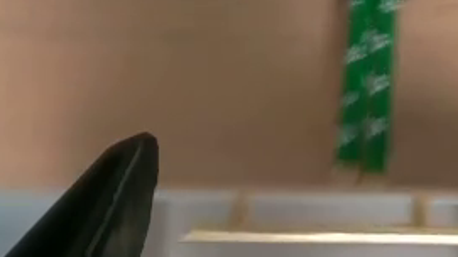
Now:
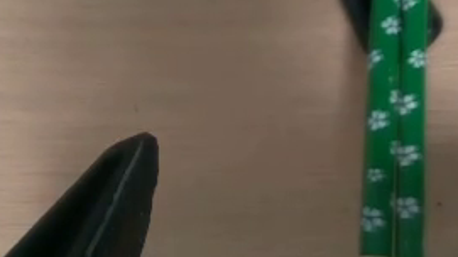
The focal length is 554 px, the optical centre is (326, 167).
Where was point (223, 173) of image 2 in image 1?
[221, 99]
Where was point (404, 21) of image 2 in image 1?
out of view
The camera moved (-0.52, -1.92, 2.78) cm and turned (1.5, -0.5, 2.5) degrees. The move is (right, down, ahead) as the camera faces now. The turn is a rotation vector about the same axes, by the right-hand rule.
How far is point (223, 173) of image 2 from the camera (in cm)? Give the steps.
Match in image 1: (221, 99)
Lens distortion: small
Corrected for the turn = (221, 99) rotated by (-1.5, 0.5, -2.5) degrees = (224, 118)
Parallax in y = 118 - 173 = -55 px
Pixels from centre = 118 - 167 = -49 px
Depth = (focal length · move down - pixels from centre · move ahead) / parallax = (554 · (-1.92) - (-49) · 2.78) / (-55) = (-1063.68 - (-136.22)) / (-55) = -927.46 / (-55) = 16.9 cm
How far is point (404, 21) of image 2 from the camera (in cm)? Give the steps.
Match in image 1: out of view, so can't triangulate
Estimated depth ≈ 15.8 cm
